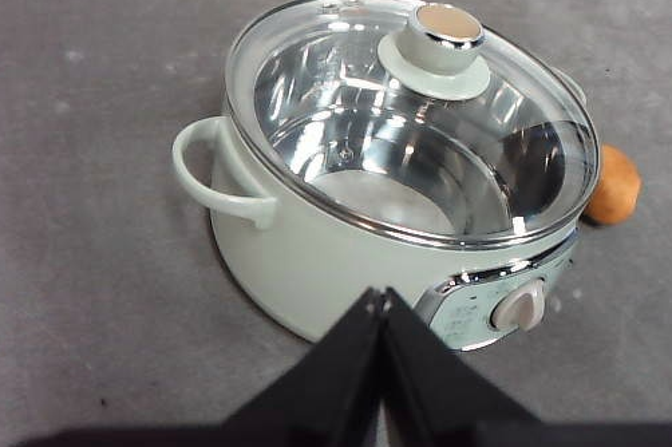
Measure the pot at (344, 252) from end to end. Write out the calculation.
Physical size ≈ 22.8 cm
Edge pixels: (224, 78), (558, 279)
Apparent size = √((558 − 224)² + (279 − 78)²) = 390 px
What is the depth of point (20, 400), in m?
0.34
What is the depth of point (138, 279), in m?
0.41
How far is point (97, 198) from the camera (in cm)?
44.5
